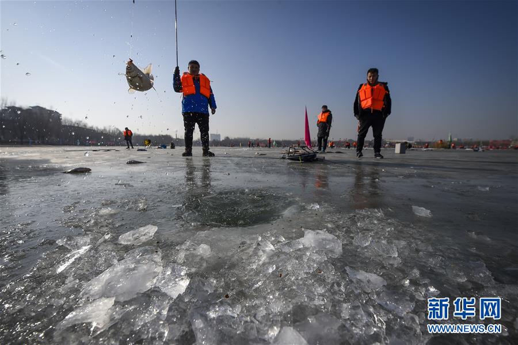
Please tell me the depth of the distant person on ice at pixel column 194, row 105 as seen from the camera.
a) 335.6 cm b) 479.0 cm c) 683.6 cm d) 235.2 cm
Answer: b)
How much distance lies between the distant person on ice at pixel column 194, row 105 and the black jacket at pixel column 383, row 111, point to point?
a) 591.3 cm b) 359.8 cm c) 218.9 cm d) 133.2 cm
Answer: b)
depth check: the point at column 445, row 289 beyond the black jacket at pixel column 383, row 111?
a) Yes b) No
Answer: b)
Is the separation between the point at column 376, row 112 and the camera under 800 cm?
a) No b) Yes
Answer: b)
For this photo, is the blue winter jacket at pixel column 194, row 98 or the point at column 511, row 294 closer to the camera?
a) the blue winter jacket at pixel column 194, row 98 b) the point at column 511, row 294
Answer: b)
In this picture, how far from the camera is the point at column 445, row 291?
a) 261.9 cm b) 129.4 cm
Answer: b)
